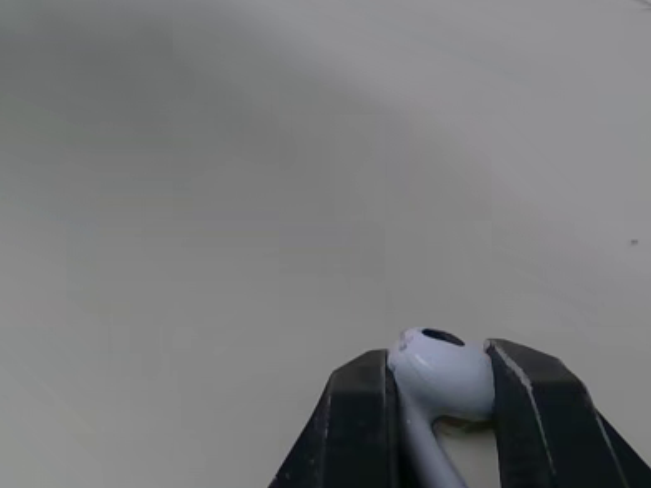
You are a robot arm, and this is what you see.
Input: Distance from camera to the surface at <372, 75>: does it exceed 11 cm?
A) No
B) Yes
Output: B)
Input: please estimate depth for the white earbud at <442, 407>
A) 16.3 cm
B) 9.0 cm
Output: B)
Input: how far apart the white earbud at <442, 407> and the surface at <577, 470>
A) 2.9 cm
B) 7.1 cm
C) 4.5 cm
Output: A)
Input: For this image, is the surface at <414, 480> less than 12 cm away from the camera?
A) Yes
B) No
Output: A)
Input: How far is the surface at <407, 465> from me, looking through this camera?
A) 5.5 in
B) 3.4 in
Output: B)
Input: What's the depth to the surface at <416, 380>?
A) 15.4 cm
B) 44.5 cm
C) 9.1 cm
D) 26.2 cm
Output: C)
